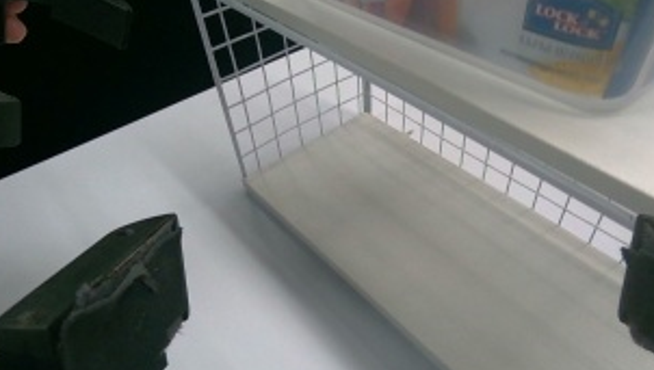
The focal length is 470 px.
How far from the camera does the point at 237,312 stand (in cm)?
35.1

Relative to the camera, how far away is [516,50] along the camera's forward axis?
0.539ft

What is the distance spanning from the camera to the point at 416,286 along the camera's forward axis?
0.33 m

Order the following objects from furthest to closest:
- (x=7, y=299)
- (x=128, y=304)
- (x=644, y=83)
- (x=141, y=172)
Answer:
(x=141, y=172) > (x=7, y=299) > (x=644, y=83) > (x=128, y=304)

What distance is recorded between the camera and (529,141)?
0.15 meters

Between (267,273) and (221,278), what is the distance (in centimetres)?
3.6

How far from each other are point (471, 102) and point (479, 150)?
291mm

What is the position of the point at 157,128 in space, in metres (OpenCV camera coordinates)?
(-0.187, -0.062, 0.538)

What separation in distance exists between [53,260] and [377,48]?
1.137 ft

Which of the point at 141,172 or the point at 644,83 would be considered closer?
the point at 644,83

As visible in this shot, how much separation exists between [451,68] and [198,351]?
25.9 cm

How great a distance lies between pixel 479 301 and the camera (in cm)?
31.7

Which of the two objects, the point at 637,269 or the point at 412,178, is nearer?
the point at 637,269

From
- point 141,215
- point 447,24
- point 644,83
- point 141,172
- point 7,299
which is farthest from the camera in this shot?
point 141,172

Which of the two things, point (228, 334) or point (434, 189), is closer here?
point (228, 334)

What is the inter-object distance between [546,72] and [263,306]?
0.26 metres

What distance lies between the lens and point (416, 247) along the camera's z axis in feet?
1.18

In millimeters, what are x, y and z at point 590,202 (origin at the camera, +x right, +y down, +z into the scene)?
(85, 6, 146)

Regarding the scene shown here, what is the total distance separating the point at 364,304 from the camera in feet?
1.13

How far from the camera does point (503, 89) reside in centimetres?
17.4

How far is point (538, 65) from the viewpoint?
16.1 cm

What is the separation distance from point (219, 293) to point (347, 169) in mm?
156

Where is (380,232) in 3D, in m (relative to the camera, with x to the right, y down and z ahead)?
(0.043, 0.038, 0.373)
